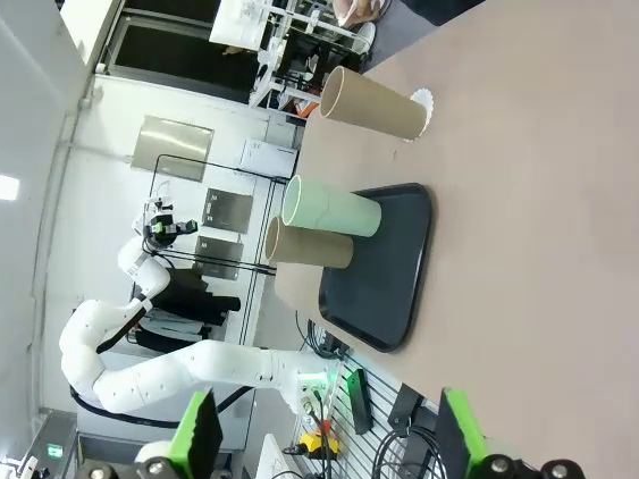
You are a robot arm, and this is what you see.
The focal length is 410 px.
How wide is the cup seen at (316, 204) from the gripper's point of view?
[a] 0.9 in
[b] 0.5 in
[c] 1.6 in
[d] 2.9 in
d
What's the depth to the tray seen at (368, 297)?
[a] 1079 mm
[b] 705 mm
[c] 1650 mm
b
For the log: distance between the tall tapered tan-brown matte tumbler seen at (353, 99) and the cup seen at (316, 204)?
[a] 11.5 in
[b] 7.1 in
b
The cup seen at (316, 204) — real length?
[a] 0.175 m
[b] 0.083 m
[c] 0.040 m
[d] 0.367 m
a
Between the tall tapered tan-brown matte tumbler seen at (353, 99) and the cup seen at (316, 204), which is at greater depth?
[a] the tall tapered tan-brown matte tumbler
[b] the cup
b
